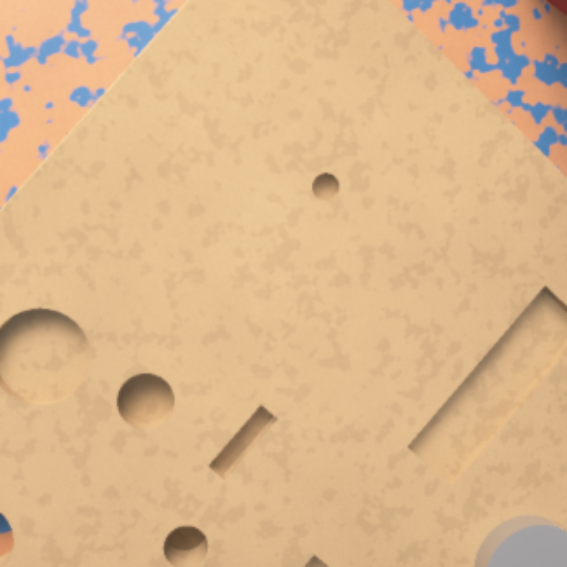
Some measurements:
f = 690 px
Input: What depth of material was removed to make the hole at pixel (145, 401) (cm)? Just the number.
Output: 0.7
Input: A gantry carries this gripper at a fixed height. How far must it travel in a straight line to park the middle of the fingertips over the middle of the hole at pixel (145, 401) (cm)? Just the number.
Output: 3.4
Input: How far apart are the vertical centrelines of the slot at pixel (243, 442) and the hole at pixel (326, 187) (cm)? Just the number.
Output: 6.4
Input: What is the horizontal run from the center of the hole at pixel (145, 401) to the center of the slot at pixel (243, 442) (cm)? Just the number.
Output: 2.5
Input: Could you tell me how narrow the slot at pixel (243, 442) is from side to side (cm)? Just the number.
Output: 0.5
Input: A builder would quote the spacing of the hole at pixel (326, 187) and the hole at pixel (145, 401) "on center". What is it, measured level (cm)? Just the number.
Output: 6.6
